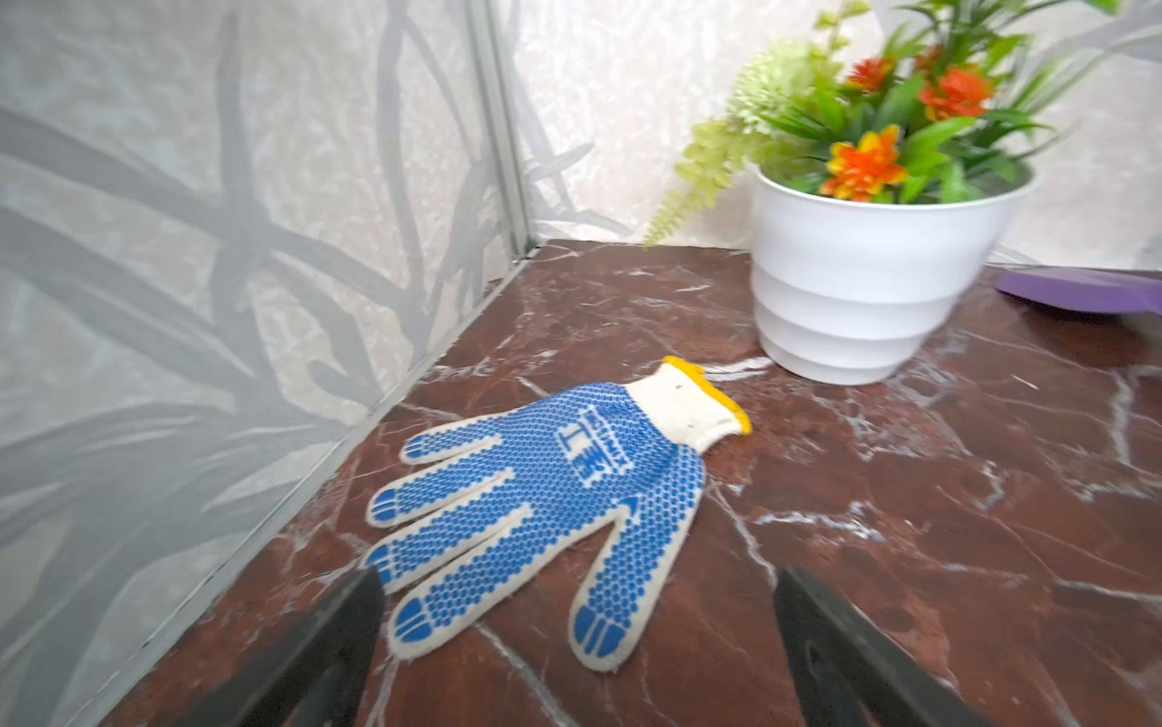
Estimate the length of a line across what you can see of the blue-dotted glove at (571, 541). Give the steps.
True size ≈ 14.4 cm
Opposite edges: (531, 405), (610, 669)
Size in pixels = sqrt((610 - 531)^2 + (669 - 405)^2) = 276 px
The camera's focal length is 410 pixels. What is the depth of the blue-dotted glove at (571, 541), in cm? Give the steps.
Depth = focal length * true size / size in pixels = 410 * 14.4 / 276 = 21.4 cm
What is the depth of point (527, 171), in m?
0.50
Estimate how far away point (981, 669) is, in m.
0.15
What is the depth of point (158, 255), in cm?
22.9
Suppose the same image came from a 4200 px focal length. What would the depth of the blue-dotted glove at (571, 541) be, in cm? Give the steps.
Depth = focal length * true size / size in pixels = 4200 * 14.4 / 276 = 219.1 cm
